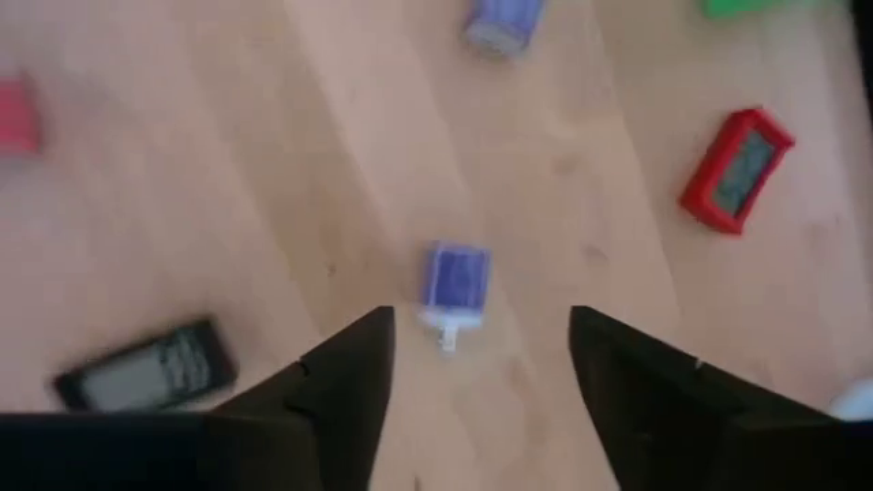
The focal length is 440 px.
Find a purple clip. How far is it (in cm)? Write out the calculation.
Location: (454, 284)
Opposite edges: (445, 351), (461, 246)
Apparent size = √((461 − 445)² + (351 − 246)²) = 106 px
True size ≈ 5.4 cm
Distance from the camera = focal length × true size / apparent size = 440 × 5.4 / 106 = 22.4 cm
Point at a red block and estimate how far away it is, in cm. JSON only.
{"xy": [738, 172], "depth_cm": 24.9}
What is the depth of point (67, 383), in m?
0.18
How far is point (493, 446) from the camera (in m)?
0.24
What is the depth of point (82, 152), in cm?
17.4
